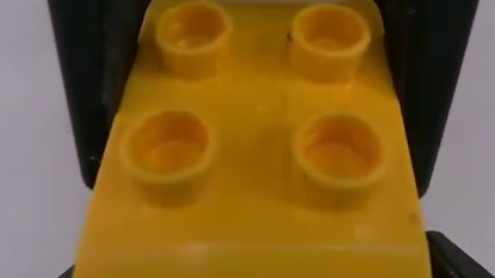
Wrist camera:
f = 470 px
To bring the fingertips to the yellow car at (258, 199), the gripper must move 0.001 meters left, 0.042 meters up and 0.032 meters back.
